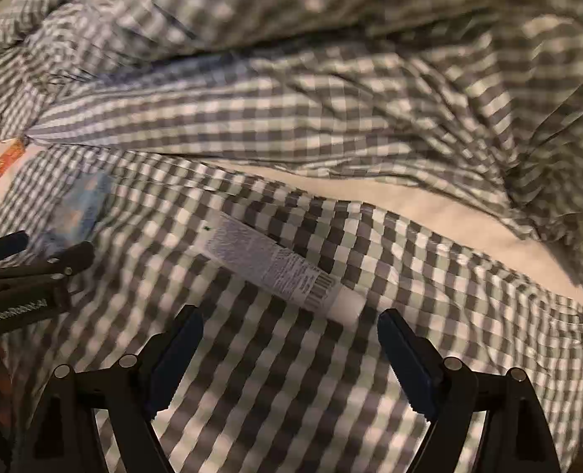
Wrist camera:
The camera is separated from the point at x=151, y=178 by 20.0 cm.
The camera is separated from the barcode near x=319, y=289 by 14.0 cm.
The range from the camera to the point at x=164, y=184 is 18.8 cm.
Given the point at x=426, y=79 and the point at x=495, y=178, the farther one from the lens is the point at x=495, y=178.
